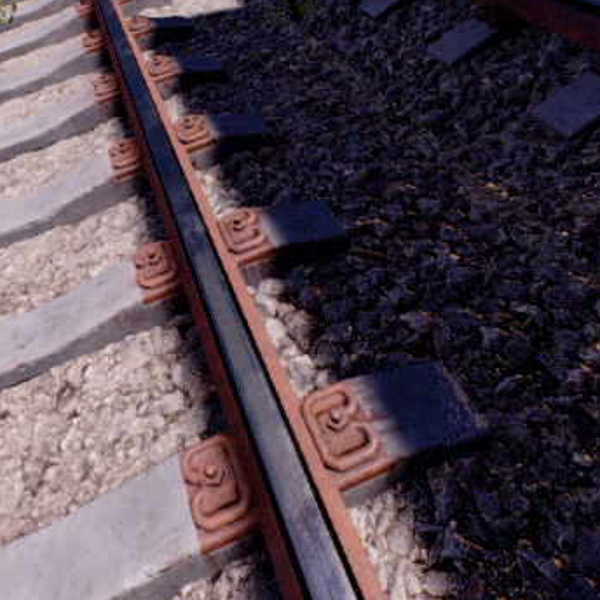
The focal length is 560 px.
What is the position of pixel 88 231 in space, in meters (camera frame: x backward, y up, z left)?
(-2.25, 0.29, 0.89)

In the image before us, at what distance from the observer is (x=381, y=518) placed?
1373mm

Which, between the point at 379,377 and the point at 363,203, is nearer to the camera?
the point at 379,377

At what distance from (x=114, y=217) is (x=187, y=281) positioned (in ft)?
2.40

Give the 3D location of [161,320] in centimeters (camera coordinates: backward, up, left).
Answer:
(-184, -6, 46)

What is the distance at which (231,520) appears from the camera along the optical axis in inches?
50.2

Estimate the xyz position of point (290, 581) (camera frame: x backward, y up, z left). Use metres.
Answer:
(-1.19, -0.52, 0.03)

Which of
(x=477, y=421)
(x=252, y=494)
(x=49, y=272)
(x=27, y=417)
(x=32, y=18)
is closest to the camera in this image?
(x=252, y=494)

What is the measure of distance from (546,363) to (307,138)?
1.37 m

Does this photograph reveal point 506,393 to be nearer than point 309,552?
No

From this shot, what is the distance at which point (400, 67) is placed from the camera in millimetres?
2792

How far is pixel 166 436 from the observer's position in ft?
5.19

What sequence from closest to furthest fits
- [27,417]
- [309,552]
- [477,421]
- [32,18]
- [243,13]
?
[309,552], [477,421], [27,417], [243,13], [32,18]

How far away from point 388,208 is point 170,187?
0.82 meters

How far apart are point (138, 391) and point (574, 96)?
6.48 feet

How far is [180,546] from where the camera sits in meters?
1.28

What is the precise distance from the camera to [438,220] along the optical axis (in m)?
2.06

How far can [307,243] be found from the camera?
6.07ft

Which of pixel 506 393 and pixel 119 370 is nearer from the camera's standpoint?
pixel 506 393

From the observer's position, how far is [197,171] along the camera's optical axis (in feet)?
7.74

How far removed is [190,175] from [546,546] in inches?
61.5

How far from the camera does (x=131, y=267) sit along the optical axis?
1.84 m

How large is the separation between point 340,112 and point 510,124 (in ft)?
2.52
